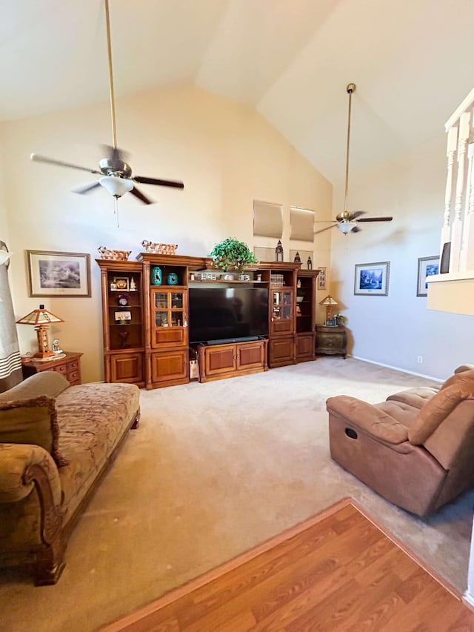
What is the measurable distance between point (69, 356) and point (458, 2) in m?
6.16

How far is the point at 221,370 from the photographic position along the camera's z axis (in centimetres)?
467

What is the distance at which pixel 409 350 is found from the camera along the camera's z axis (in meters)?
4.93

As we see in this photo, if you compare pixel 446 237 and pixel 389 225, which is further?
pixel 389 225

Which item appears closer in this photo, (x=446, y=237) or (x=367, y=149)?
(x=446, y=237)

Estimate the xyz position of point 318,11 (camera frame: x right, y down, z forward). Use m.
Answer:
(1.00, -3.77, 3.33)

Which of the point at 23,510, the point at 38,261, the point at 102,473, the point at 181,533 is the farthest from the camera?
the point at 38,261

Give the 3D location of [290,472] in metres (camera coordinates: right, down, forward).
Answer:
(0.45, 1.30, 2.24)

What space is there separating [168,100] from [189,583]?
5949 mm

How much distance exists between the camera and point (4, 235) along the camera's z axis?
362 centimetres

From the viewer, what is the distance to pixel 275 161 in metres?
5.61

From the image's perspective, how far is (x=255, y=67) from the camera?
4188mm

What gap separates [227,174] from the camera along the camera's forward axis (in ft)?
16.9

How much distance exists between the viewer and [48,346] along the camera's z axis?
3768 millimetres

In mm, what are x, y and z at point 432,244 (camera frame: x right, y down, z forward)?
(3301, -1198, 4535)

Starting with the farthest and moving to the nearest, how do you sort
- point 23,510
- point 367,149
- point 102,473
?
point 367,149 → point 102,473 → point 23,510

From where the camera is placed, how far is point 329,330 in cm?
591

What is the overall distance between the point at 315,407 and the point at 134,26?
15.6 ft

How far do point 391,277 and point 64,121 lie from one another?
5994mm

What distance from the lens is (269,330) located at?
5.25 m

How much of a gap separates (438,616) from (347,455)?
98cm

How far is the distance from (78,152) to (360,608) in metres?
5.52

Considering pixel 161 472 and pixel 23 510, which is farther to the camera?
pixel 161 472
